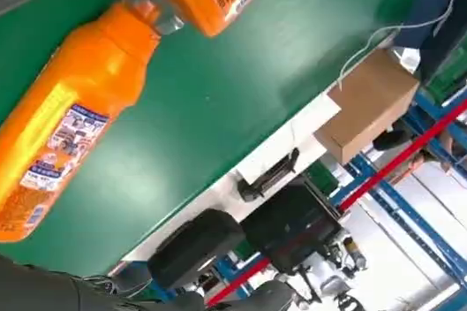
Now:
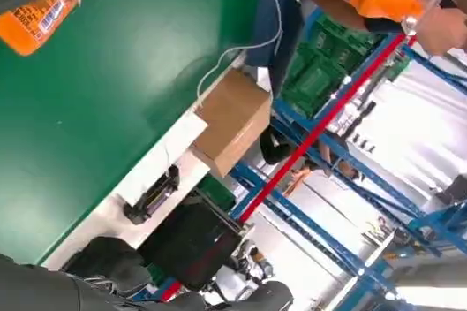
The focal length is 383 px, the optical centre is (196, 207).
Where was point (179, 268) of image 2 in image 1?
[270, 248]
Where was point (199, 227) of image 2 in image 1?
[296, 210]
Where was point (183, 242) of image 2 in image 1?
[278, 222]
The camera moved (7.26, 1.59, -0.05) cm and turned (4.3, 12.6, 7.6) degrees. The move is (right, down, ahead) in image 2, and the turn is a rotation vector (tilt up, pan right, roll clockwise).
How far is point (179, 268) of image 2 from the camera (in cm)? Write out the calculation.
Same point in image 1: (270, 248)
Lens distortion: small
Without the rotation = (270, 248) rotated by (-4.3, -12.6, -7.6) degrees = (192, 272)
Parallax in x = 192 - 179 = 13 px
Pixels from centre = 192 - 196 = -4 px
Depth = (focal length × move right - pixels from centre × move ahead) / parallax = (383 × 7.26 - (-4) × (-0.05)) / 13 = (2780.58 - 0.2) / 13 = 2780.38 / 13 = 213.9 cm
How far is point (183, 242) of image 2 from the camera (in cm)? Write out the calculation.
Same point in image 1: (278, 222)
Lens distortion: small
Without the rotation = (278, 222) rotated by (-4.3, -12.6, -7.6) degrees = (196, 245)
Parallax in x = 196 - 183 = 13 px
Pixels from centre = 196 - 196 = 0 px
Depth = (focal length × move right - pixels from centre × move ahead) / parallax = (383 × 7.26 - 0 × (-0.05)) / 13 = (2780.58 - 0) / 13 = 2780.58 / 13 = 213.9 cm
